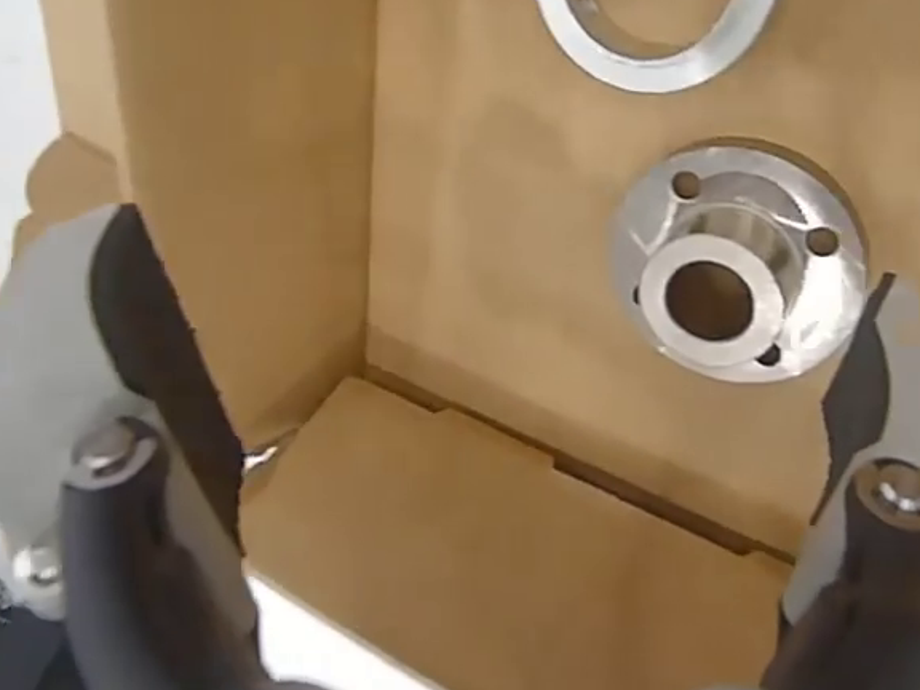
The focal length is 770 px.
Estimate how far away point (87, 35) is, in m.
0.351
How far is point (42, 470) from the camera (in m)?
0.080
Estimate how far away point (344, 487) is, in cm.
21.6
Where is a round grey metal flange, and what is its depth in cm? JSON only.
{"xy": [737, 259], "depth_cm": 15.0}
